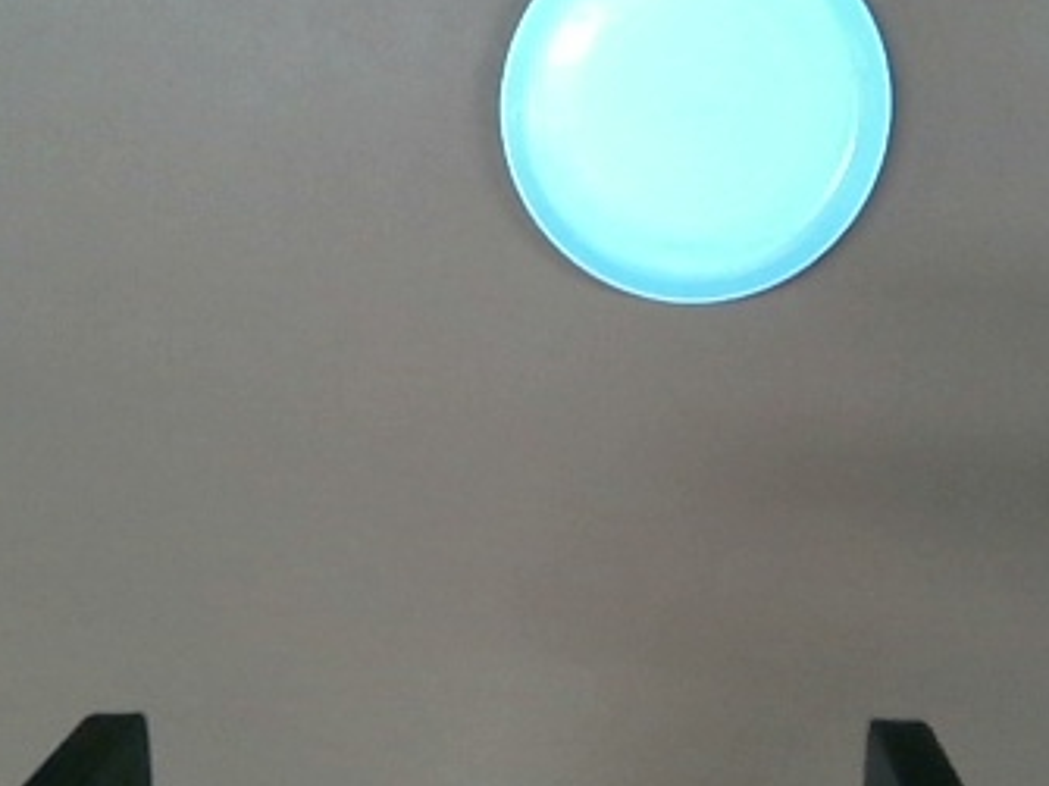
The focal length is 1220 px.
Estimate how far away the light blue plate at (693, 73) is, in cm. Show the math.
True span ≈ 18.5 cm
Edges: (502, 106), (890, 106)
Span in pixels = 890 − 502 = 388 px
Distance from the camera = focal length × true span / span in pixels = 1220 × 18.5 / 388 = 58.2 cm
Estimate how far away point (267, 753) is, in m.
0.67
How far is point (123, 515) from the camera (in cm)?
65.5
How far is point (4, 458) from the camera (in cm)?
65.4
